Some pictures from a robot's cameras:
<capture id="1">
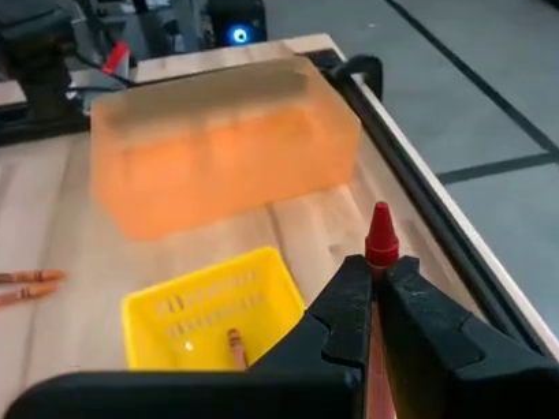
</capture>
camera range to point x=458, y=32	275.9 cm
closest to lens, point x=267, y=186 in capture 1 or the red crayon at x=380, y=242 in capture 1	the red crayon at x=380, y=242 in capture 1
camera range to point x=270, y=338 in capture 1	34.5 cm
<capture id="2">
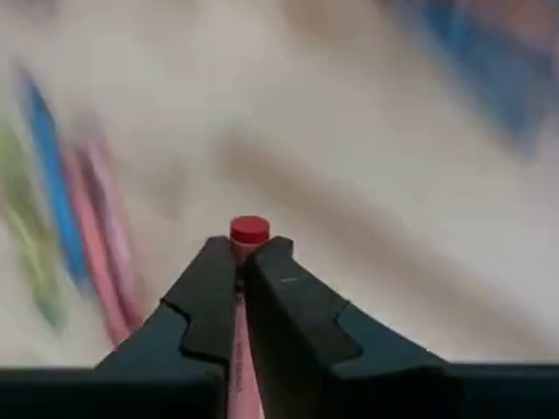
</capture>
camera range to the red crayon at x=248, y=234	10.4 cm
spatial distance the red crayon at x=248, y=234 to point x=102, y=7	14.9 cm
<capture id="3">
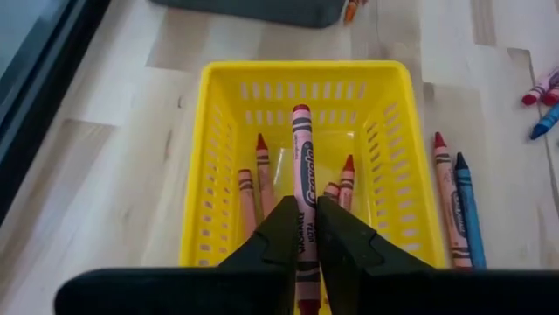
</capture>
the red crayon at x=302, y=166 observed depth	10.8 cm
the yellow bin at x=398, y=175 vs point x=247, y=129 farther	point x=247, y=129
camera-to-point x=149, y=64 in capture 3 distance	22.5 cm
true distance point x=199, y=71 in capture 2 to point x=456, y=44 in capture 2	10.3 cm
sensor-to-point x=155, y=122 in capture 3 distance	20.7 cm
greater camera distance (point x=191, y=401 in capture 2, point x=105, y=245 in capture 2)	point x=105, y=245 in capture 2
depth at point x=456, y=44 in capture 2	20.7 cm
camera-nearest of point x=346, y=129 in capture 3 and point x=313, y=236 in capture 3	point x=313, y=236 in capture 3
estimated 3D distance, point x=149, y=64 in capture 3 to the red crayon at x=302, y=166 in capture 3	18.2 cm
